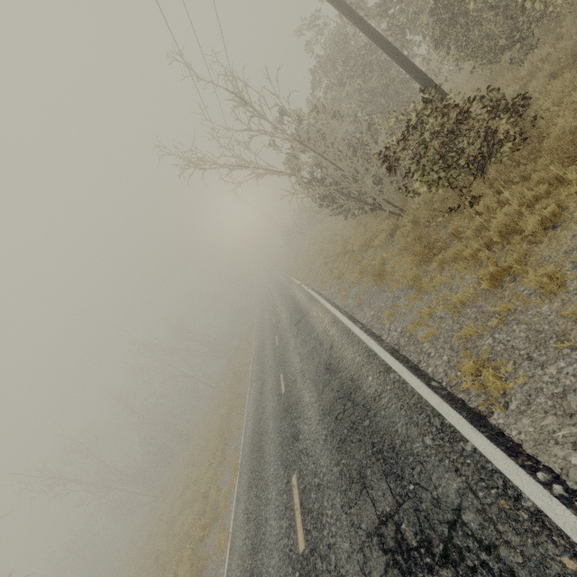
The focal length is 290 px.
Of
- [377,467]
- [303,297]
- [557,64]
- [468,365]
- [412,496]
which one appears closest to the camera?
[412,496]

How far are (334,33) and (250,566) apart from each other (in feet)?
66.9

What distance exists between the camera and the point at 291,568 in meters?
5.20

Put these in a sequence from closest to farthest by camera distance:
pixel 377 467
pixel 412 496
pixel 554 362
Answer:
pixel 554 362 < pixel 412 496 < pixel 377 467

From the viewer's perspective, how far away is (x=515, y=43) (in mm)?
7695

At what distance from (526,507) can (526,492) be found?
0.13m

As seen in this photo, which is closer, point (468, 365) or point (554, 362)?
point (554, 362)

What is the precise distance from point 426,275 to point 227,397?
66.6 feet

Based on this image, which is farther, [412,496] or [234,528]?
[234,528]

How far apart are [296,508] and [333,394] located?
253cm

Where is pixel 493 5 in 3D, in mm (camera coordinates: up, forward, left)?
(7241, 7391, -5254)

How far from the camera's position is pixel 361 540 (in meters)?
4.20

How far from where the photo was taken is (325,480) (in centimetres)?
571

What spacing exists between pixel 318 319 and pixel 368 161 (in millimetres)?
6553

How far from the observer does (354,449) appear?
5469mm

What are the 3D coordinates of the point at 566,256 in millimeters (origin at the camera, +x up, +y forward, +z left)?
(445, 4016, -3871)

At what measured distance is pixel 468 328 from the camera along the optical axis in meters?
4.71

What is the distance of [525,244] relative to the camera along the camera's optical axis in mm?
4578

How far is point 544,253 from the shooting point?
436 cm

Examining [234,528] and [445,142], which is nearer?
[445,142]

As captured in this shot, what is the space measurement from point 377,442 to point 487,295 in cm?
317

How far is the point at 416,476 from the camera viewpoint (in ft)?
13.1
